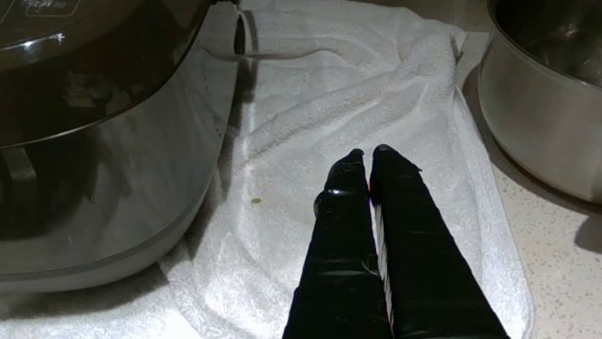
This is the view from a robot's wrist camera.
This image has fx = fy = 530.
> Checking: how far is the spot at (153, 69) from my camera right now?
roughly 0.269m
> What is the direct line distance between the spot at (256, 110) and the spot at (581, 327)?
roughly 0.316m
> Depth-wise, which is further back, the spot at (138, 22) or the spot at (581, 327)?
the spot at (581, 327)
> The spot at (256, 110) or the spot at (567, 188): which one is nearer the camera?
the spot at (567, 188)
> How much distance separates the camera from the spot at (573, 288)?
roughly 0.351m
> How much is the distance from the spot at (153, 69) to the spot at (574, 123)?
roughly 0.269m
